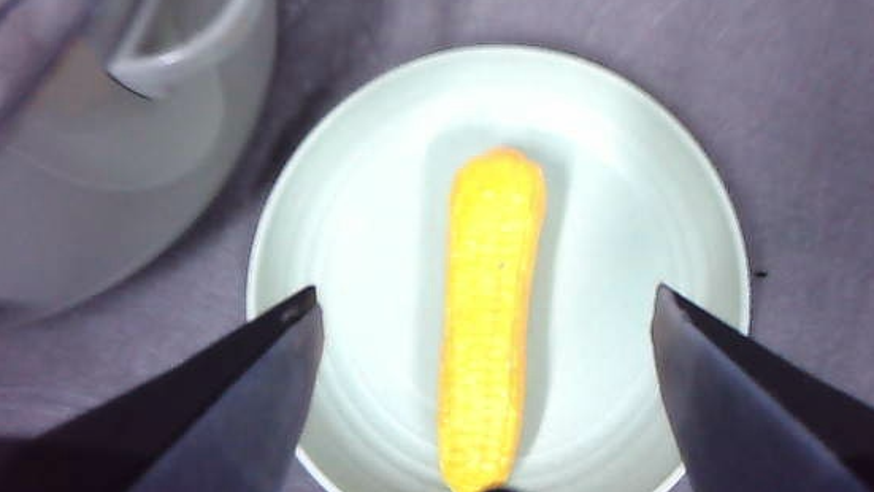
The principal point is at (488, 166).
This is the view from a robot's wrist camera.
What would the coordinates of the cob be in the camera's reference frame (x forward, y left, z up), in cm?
[27.0, 0.0, -5.9]

